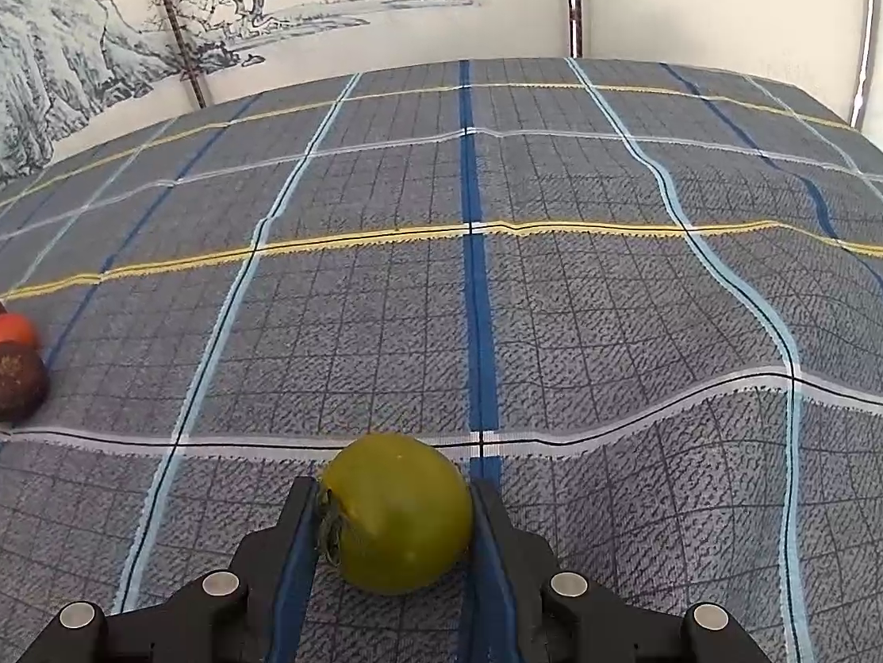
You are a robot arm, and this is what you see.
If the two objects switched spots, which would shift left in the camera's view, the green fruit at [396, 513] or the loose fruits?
The green fruit.
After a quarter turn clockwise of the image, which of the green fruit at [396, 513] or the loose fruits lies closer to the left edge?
The green fruit.
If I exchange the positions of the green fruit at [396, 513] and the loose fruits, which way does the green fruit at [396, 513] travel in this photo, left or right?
Left.
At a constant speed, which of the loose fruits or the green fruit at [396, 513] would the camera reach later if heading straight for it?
The loose fruits.
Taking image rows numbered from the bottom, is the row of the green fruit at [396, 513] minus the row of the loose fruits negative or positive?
Negative.
